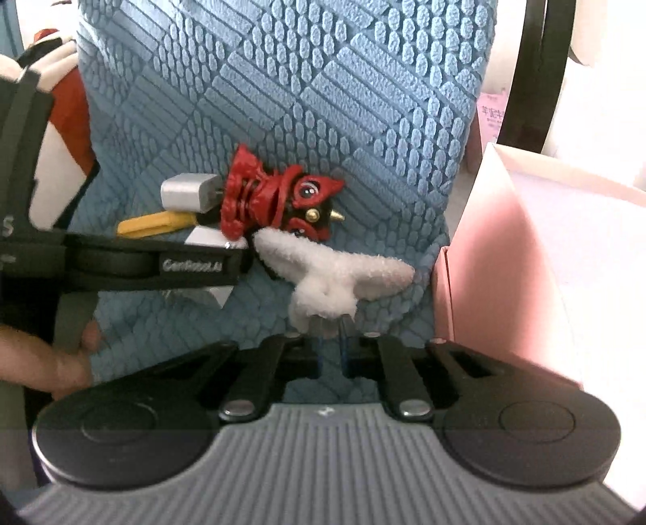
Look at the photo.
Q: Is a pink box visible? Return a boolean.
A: True
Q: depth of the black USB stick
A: I don't see the black USB stick anywhere in the frame.
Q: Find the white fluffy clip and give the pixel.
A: x=334, y=278
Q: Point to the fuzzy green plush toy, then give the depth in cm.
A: I can't spot any fuzzy green plush toy.
